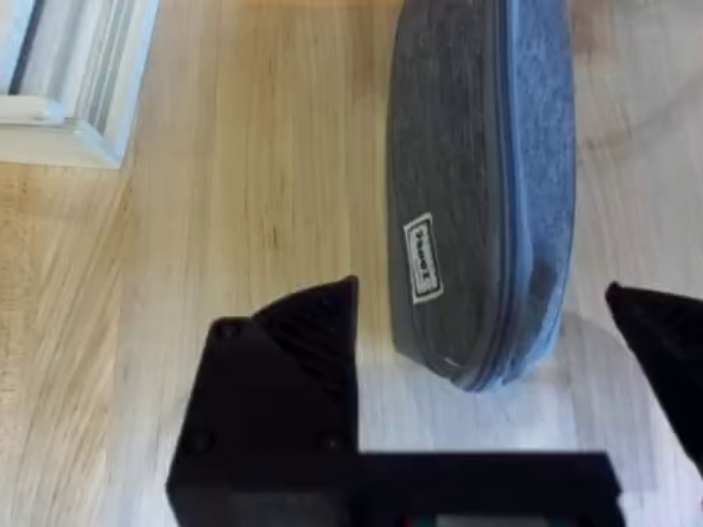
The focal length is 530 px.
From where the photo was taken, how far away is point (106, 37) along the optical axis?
1.007 feet

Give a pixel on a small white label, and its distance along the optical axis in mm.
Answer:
(421,262), 223 mm

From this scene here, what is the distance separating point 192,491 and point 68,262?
0.245m

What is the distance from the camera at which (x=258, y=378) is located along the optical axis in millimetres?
119

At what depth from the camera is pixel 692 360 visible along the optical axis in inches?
5.02

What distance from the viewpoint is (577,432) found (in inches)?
9.87

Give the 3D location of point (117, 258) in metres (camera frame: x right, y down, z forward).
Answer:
(-0.129, -0.003, 0.298)

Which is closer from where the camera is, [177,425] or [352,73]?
[177,425]

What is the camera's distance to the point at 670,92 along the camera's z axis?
0.955ft

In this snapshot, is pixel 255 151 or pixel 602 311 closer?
pixel 602 311

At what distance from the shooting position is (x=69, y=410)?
0.279 meters

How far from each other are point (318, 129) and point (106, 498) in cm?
22.2

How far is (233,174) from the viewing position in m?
0.303

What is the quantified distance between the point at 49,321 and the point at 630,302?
0.927 feet

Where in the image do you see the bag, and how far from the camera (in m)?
(485, 174), 0.189 m

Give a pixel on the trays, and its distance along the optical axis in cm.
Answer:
(30, 73), 27.5 cm

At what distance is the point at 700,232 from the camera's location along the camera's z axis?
27.0 cm

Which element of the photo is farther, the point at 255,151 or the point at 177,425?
the point at 255,151

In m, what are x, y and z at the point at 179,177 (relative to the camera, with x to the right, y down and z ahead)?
(-0.098, -0.049, 0.306)

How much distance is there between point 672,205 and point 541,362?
109mm
